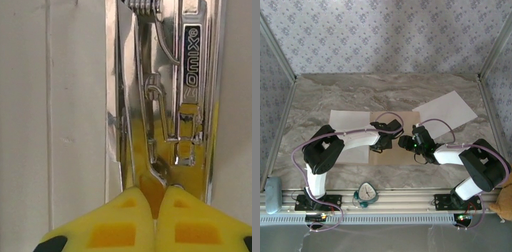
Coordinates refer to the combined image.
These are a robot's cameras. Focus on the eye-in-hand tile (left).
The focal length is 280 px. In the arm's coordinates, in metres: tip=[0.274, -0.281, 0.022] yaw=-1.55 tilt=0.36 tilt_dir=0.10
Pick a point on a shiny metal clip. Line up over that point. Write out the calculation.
Shiny metal clip: pixel (183, 73)
Where the gripper would land: (155, 200)
Error right in the picture ≈ 0.009 m
Error up in the picture ≈ 0.044 m
Picture right, in the arm's axes = (cos(yaw), sin(yaw)) = (cos(-1.55), sin(-1.55)) = (0.021, -1.000)
Picture up, in the arm's axes = (-sin(yaw), cos(yaw)) = (1.000, 0.021)
Move = error right × picture right + error up × picture up = 0.009 × (0.021, -1.000) + 0.044 × (1.000, 0.021) = (0.044, -0.008) m
New position = tip + move = (0.274, -0.281) + (0.044, -0.008) = (0.318, -0.289) m
Length of the move = √(0.044² + (-0.008)²) = 0.045 m
Already lined up (within 0.02 m)? 0.045 ≥ 0.02, so no
